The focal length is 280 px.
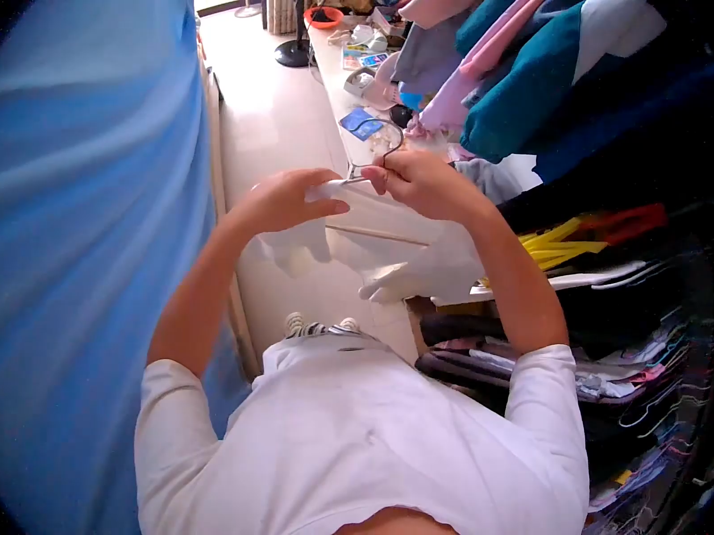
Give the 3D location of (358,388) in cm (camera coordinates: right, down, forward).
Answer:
(0.2, 12.8, 27.0)

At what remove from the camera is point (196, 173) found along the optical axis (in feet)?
2.210

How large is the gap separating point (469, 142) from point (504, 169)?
621mm

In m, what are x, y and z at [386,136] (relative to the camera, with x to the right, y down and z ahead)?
(0.127, -0.558, 1.070)

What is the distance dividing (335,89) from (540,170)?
1071mm

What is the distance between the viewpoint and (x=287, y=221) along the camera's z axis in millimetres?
294

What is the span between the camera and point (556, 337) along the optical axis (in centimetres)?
25.5

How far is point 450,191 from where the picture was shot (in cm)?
23.2

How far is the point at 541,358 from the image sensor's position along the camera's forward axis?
241 millimetres

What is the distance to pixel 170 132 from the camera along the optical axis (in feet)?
1.750

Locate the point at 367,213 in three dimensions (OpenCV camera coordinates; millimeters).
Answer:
(15, -74, 371)

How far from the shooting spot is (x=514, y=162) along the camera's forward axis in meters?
0.917

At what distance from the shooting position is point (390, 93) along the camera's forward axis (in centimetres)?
106.3

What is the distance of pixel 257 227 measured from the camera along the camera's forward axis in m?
0.280
